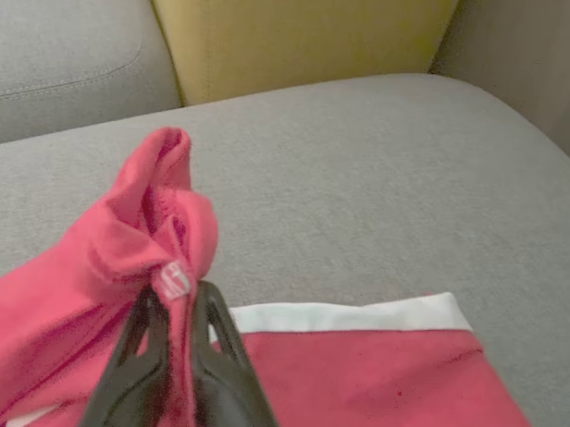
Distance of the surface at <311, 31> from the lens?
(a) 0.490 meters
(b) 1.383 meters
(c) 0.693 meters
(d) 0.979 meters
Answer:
a
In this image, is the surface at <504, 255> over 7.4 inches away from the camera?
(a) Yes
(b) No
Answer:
a
